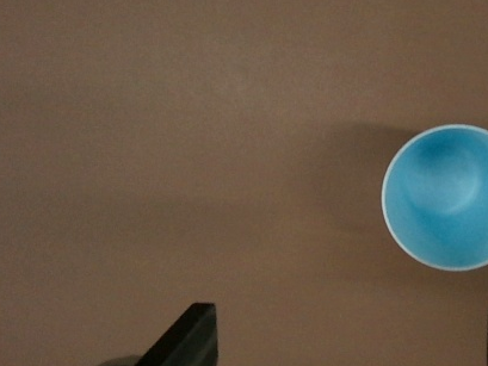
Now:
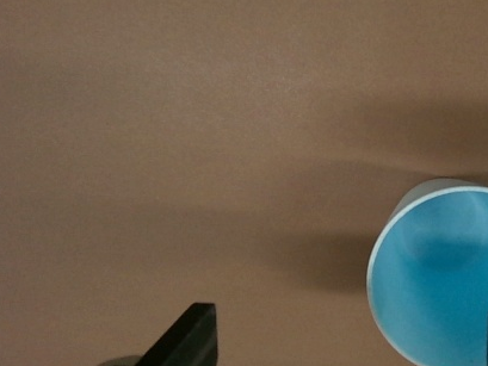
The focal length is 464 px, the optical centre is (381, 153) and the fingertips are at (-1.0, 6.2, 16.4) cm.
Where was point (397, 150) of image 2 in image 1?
[403, 114]
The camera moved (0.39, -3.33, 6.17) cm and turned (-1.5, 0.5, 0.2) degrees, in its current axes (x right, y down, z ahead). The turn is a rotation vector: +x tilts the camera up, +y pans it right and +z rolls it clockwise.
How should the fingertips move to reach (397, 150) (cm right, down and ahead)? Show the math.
In image 1: (403, 114)
Lens distortion: small
Corrected for the turn = (403, 114) rotated by (1.5, -0.5, -0.2) degrees = (399, 102)
Shift in y = 102 - 150 = -48 px
Pixels from centre = 102 - 153 = -51 px
Depth = (focal length * move down - pixels from centre * move ahead) / shift = (464 * (-3.33) - (-51) * 6.17) / (-48) = (-1545.12 - (-314.67)) / (-48) = -1230.45 / (-48) = 25.6 cm
Right of the camera = (x - centre x) * depth / focal length = (397 - 381) * 25.6 / 464 = 0.9 cm
Down from the camera = (y - centre y) * depth / focal length = (150 - 153) * 25.6 / 464 = -0.2 cm
Offset = (right, down, depth) - fingertips = (0.9, -0.2, 25.6) - (-1.0, 6.2, 16.4) = (1.9, -6.4, 9.2) cm
Between the fingers? no
